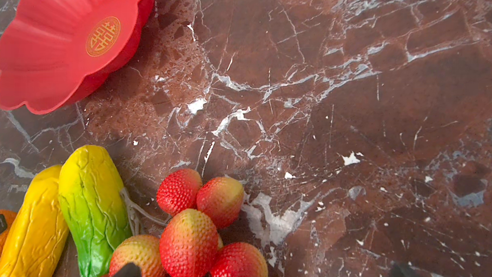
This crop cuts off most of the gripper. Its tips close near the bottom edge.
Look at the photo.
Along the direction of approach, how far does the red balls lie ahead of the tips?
5.0 centimetres
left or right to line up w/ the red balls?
left
